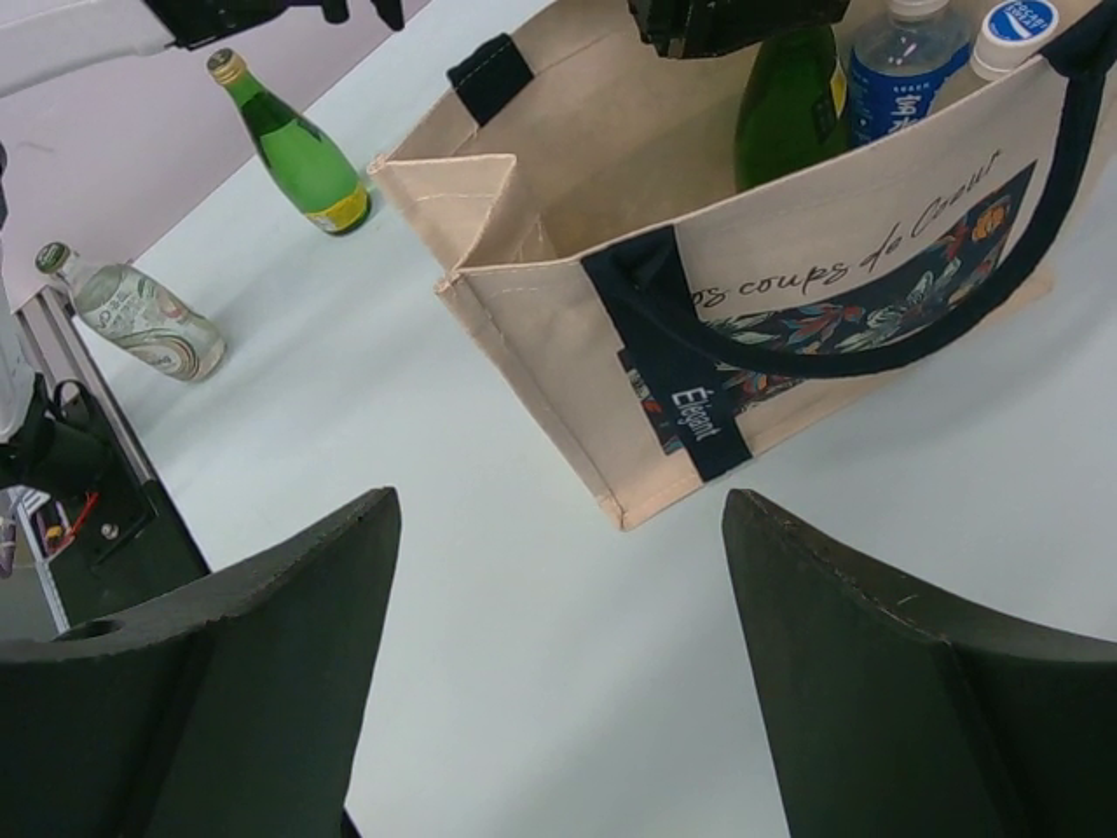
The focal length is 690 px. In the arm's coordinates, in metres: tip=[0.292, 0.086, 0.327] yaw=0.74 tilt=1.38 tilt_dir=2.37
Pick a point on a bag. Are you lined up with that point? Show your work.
Bag: at (676, 322)
Going straight down, the gripper lands at: (698, 679)
Gap right in the image ≈ 0.020 m, ignoring height (the point only appears left of the landing spot because of the viewpoint)
Gap up in the image ≈ 0.117 m
Image right, in the arm's axes = (cos(yaw), sin(yaw)) = (cos(0.74), sin(0.74)) = (0.738, 0.674)
Image up, in the arm's axes = (-sin(yaw), cos(yaw)) = (-0.674, 0.738)
Move = gap right × image right + gap up × image up = 0.020 × (0.738, 0.674) + 0.117 × (-0.674, 0.738) = (-0.064, 0.100) m
New position = tip + move = (0.292, 0.086) + (-0.064, 0.100) = (0.228, 0.186) m
Distance to move = √((-0.064)² + 0.100²) = 0.119 m
Lined up (within 0.02 m)? 0.119 ≥ 0.02, so no
